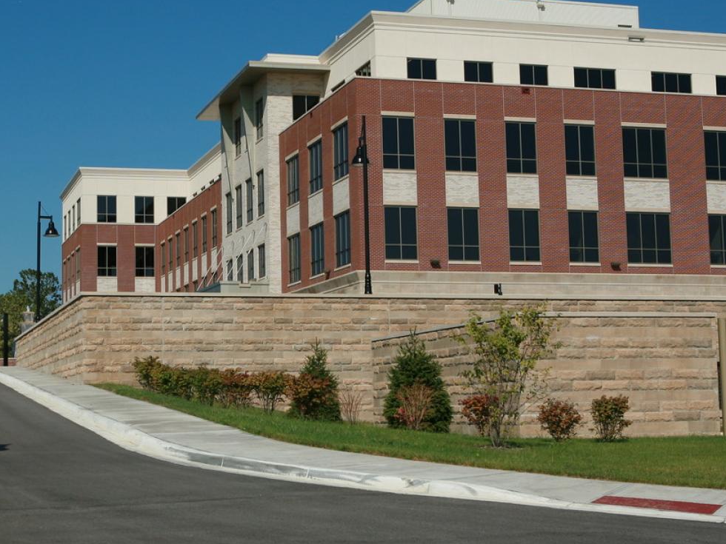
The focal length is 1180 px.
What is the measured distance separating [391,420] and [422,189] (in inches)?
763

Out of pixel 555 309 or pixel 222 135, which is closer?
pixel 555 309

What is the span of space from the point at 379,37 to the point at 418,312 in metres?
16.9

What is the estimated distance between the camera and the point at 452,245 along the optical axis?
4505cm

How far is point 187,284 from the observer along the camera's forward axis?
7232 cm

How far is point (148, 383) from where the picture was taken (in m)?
32.3

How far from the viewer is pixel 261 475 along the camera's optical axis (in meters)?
15.6

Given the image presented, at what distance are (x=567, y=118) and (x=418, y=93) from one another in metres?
6.20

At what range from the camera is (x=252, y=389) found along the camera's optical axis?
95.8ft

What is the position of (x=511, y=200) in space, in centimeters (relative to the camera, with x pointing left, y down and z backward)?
(-563, -275, -4598)

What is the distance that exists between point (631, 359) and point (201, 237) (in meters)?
44.9

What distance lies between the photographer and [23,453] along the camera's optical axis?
17.8 metres

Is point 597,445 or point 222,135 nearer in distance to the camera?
point 597,445

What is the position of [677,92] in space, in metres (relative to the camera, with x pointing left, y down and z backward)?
(-13.52, -7.79, -52.81)

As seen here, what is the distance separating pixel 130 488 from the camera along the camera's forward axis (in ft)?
45.2

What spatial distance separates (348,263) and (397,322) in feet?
27.6

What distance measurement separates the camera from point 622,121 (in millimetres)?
47838

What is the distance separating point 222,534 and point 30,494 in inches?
143

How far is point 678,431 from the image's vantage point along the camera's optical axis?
2573 cm

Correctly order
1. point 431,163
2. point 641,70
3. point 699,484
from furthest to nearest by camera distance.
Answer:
point 641,70
point 431,163
point 699,484

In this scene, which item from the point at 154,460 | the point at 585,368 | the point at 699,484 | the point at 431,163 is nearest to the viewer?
the point at 699,484

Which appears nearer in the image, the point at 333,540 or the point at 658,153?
the point at 333,540

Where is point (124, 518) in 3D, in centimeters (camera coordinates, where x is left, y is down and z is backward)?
(233, 241, -1137)
